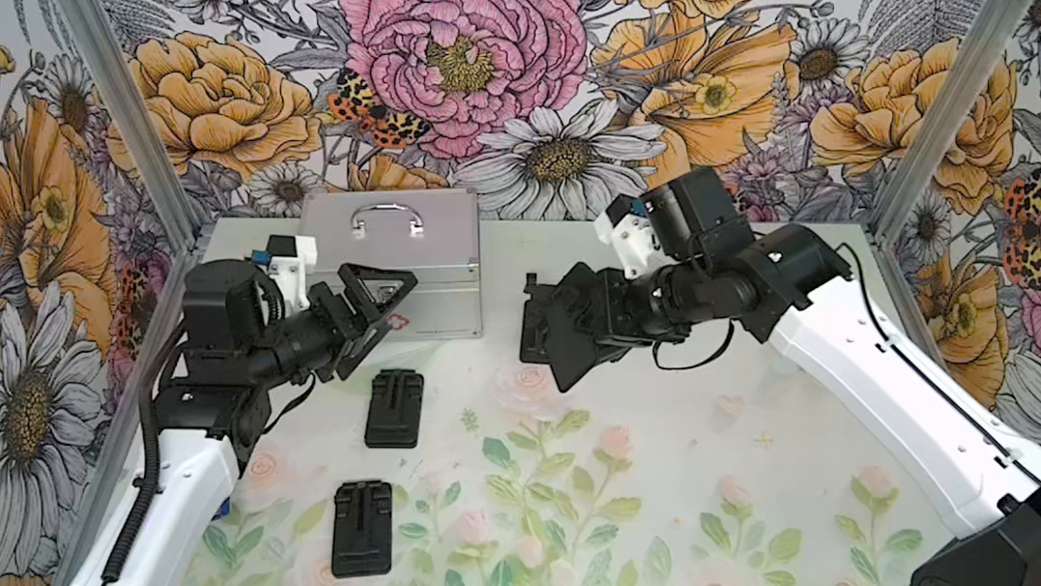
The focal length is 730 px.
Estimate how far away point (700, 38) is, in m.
1.01
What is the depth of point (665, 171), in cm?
119.5
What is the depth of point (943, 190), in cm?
112.5
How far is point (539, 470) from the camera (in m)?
0.96
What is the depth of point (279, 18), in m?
0.99
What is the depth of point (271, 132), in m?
1.13
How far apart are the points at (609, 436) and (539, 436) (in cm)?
9.6
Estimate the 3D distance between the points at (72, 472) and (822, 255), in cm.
93.2
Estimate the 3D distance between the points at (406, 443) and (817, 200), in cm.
80.3
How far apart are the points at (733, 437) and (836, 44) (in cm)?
56.5
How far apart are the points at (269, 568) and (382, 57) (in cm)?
68.5
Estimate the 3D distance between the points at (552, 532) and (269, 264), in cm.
47.2
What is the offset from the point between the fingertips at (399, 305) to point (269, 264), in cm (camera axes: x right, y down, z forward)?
-12.1, -4.1, -5.2
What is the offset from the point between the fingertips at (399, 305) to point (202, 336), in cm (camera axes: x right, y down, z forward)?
-13.6, 2.3, -17.5
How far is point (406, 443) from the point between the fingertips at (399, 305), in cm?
28.2
